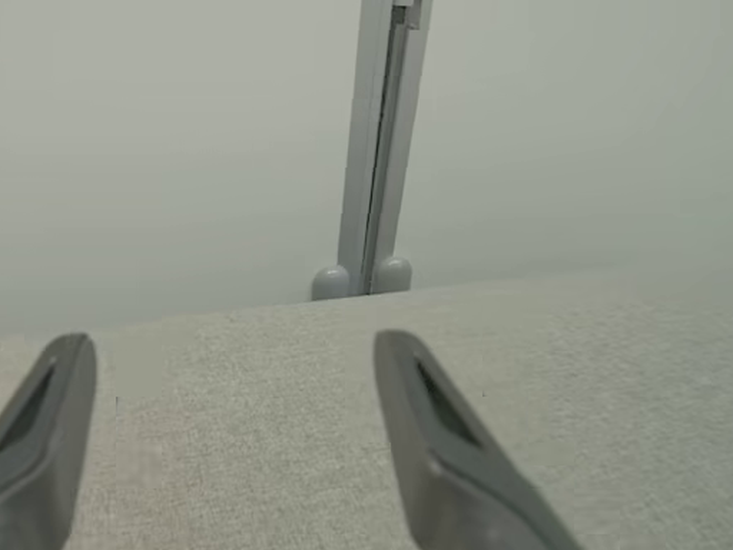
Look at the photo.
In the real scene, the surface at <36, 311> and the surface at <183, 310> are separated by 14.3 cm, point to point.
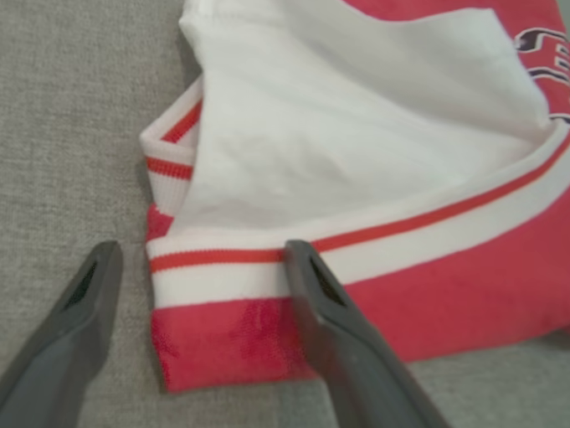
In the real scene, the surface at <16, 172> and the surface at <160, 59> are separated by 6.6 cm, point to point.
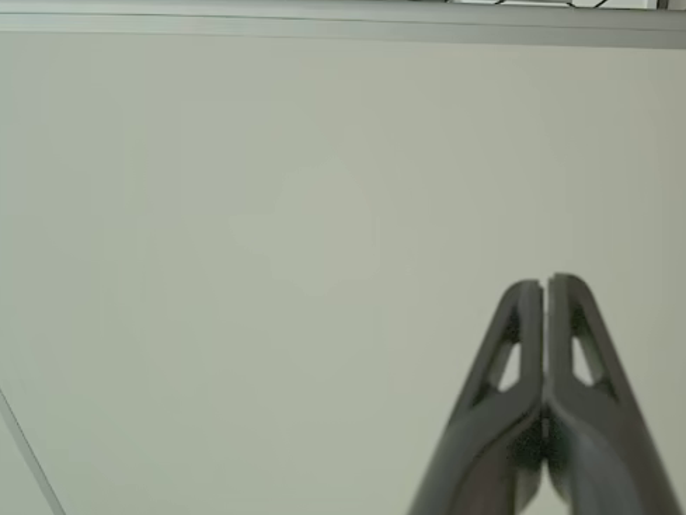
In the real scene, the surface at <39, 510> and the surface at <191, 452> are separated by 29.2 cm, point to point.
